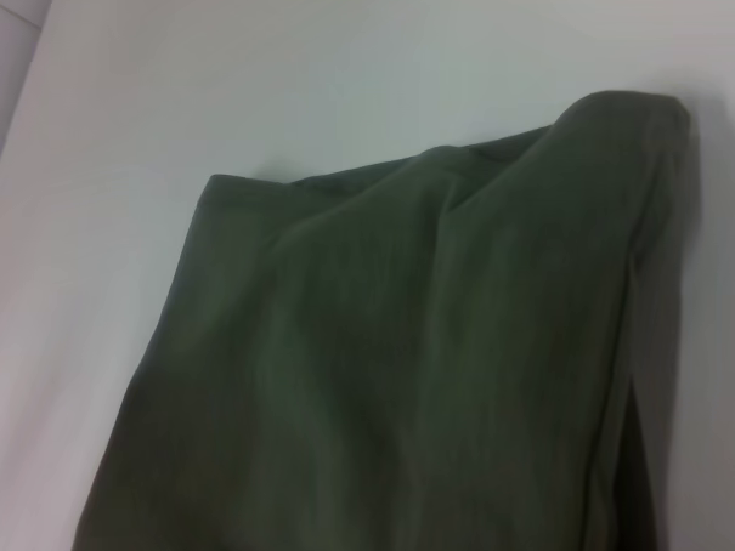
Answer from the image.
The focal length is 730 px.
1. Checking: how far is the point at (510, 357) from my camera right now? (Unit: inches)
8.0
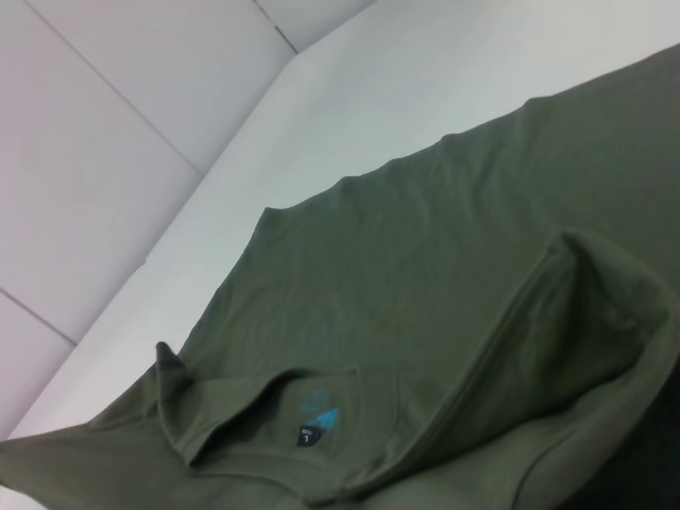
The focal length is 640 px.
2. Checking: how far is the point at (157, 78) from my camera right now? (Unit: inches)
46.0
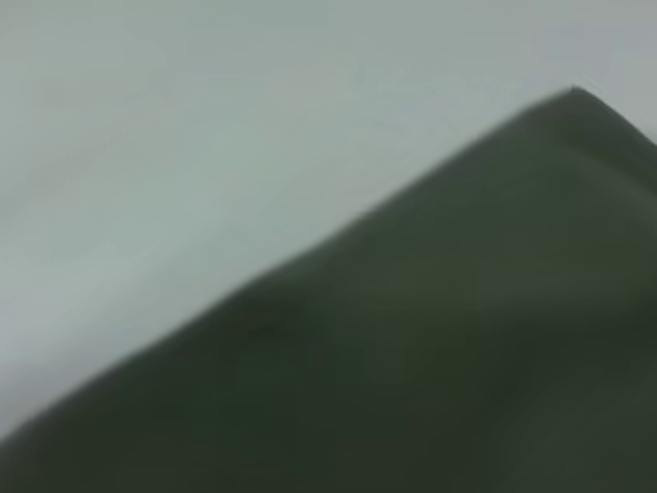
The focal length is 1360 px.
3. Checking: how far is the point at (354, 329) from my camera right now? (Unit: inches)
14.9
